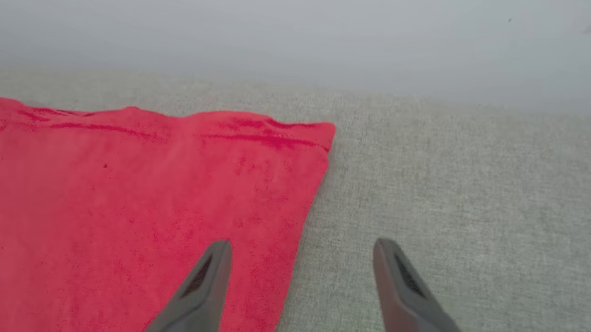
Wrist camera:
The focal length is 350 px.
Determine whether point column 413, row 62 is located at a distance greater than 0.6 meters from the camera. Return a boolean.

false

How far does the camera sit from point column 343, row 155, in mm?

207 millimeters

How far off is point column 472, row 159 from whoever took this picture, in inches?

7.9 inches

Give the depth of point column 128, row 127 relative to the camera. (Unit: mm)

235 millimeters

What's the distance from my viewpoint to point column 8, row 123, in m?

0.248 meters

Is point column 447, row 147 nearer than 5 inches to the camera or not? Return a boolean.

false

